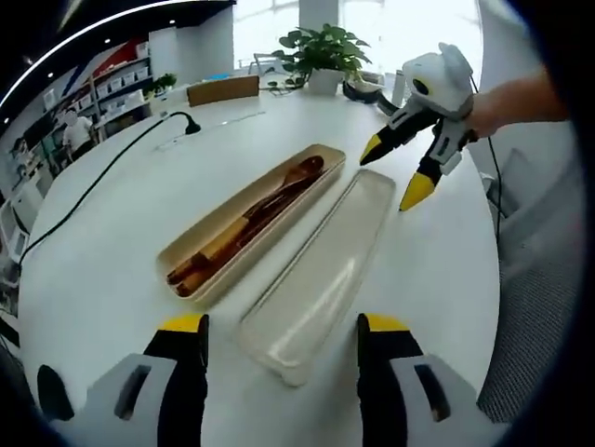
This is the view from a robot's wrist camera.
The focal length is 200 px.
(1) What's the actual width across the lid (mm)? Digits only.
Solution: 56
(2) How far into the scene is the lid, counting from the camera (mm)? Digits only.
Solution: 146
